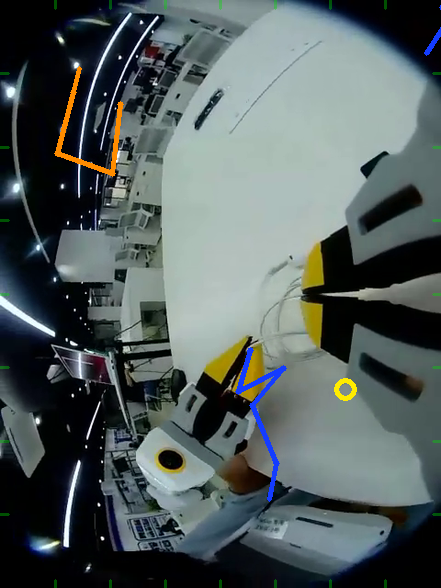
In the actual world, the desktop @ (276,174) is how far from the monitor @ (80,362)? 0.855 meters
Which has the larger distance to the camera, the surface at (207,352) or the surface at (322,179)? The surface at (207,352)
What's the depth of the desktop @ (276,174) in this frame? 0.202 meters
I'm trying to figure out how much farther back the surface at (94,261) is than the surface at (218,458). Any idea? 3.679 meters
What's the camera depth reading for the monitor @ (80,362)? 0.604 meters
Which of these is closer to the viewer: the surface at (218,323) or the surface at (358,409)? The surface at (358,409)
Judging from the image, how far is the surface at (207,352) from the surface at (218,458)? 0.220 meters
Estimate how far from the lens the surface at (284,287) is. 0.201 meters
